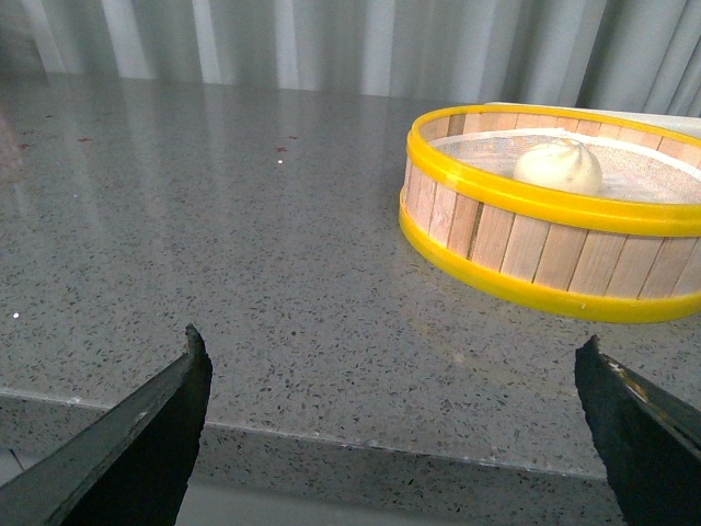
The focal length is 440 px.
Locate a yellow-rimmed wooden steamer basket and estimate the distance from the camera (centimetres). <526, 242>, 22.7cm
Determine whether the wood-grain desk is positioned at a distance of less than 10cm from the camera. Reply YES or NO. wood-grain desk not found
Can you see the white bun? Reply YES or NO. YES
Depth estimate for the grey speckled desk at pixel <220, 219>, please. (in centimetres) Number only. 31.6
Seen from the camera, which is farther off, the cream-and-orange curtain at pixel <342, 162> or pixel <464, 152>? not visible
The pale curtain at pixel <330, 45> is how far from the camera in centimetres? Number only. 73.6
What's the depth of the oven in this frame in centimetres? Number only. no oven visible
